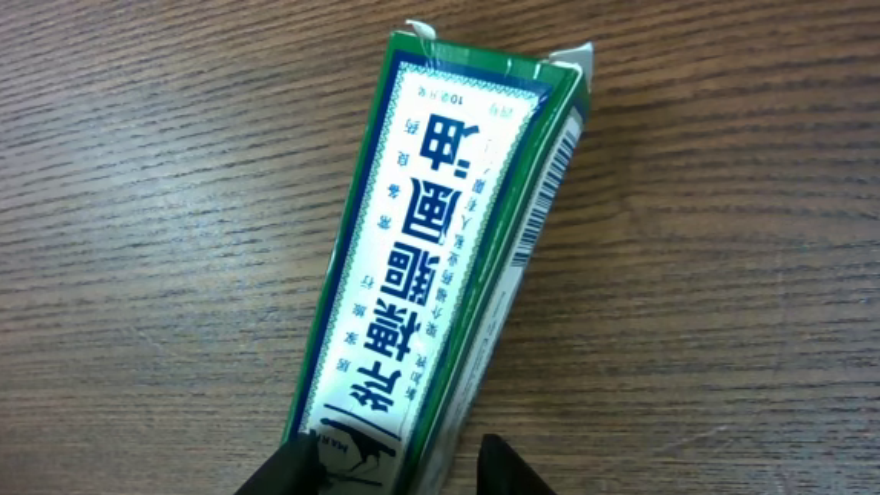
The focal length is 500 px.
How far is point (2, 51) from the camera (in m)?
0.13
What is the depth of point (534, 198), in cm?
7.8
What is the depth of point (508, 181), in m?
0.07
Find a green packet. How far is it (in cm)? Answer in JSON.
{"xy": [479, 109], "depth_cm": 7.6}
